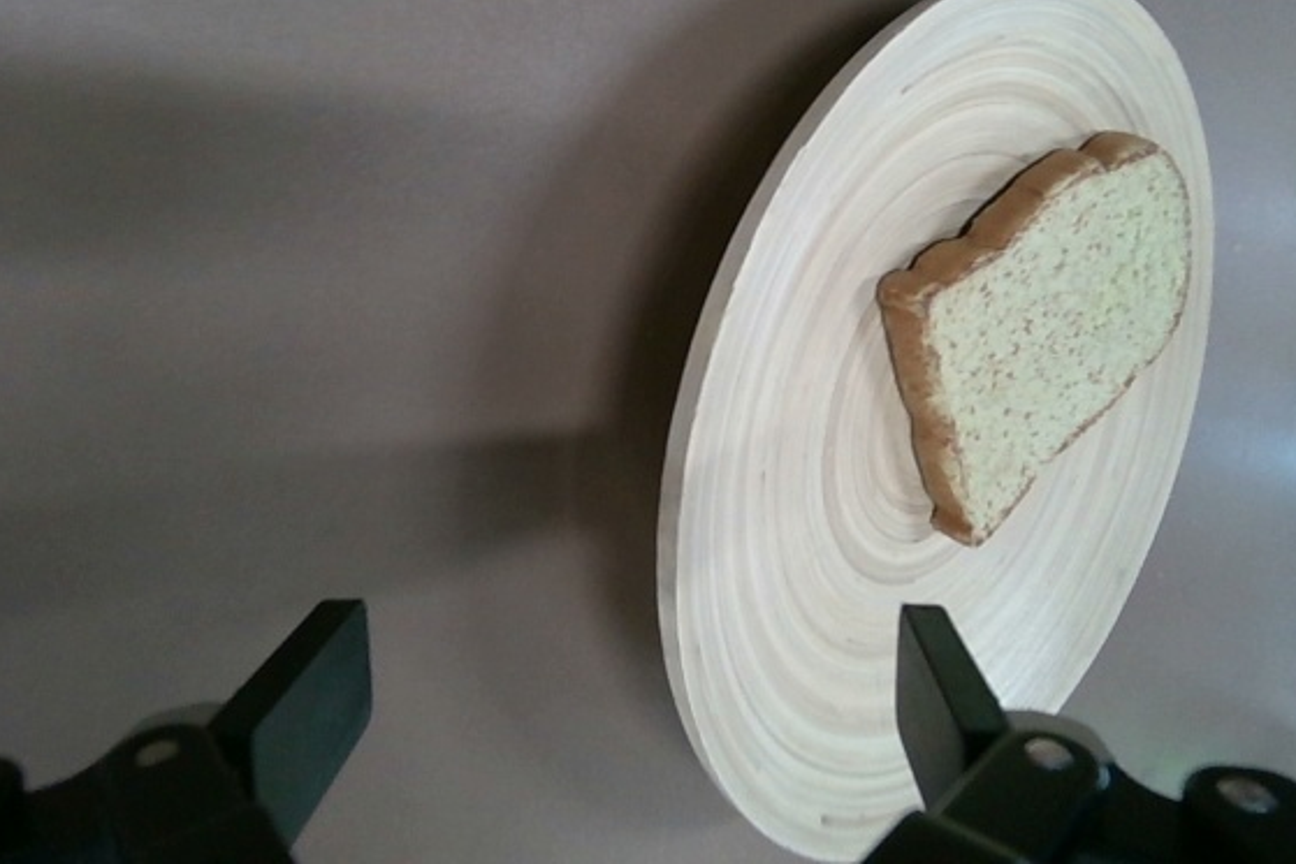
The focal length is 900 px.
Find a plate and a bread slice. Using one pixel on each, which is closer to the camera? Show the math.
Plate: at (798, 540), depth ≈ 28.3 cm
Bread slice: at (1023, 320), depth ≈ 31.2 cm
Comparison: 28.3 < 31.2
Closer: plate
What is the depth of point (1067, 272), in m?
0.318
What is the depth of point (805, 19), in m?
0.267
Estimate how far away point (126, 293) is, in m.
0.168
